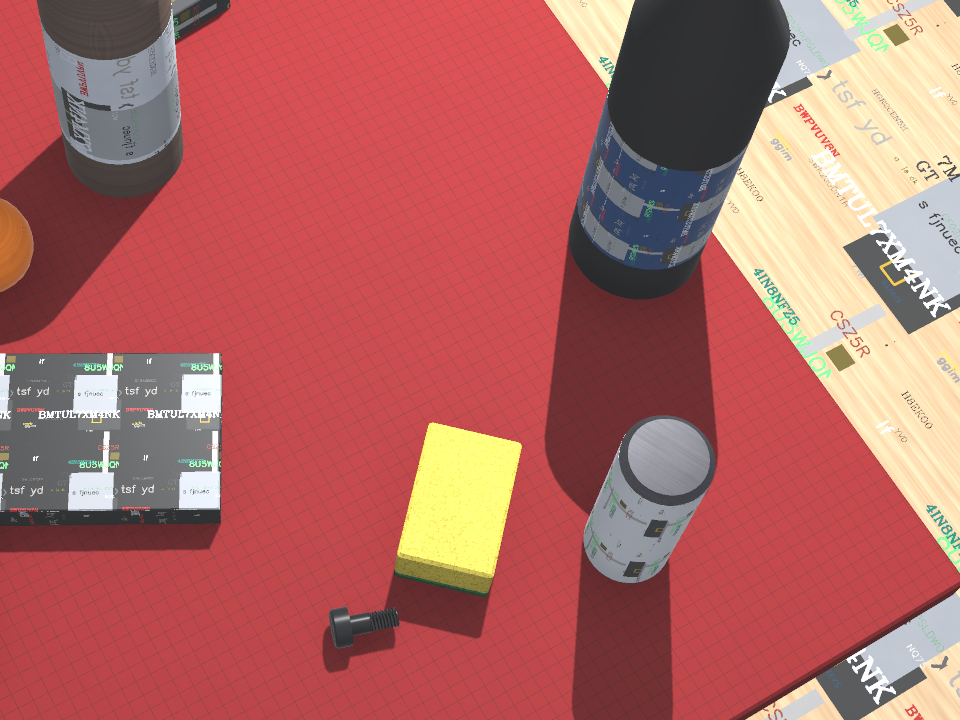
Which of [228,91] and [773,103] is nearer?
[228,91]

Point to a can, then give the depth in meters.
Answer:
(648,498), 0.955 meters

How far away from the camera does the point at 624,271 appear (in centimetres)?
113.0

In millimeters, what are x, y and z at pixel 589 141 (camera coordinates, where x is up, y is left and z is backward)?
(148, -74, -1210)

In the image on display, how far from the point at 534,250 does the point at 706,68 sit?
253mm

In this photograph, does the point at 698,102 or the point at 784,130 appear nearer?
the point at 698,102

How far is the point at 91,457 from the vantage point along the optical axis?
104.6 cm

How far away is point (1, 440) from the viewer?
3.428 feet

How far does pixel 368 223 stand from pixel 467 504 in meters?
0.22

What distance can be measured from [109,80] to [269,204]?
159 mm

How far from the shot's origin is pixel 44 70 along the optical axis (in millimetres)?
1191

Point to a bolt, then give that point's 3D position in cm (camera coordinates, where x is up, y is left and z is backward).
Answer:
(359, 624), at (-15.2, 6.9, -102.5)

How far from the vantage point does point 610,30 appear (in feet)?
6.60

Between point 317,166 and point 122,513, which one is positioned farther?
point 317,166

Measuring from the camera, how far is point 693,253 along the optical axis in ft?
3.69

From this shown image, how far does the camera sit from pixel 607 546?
1.03 meters

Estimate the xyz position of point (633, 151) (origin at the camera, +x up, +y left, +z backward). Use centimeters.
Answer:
(12.0, -8.8, -102.4)

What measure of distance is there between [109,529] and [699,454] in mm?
352

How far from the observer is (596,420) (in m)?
1.12
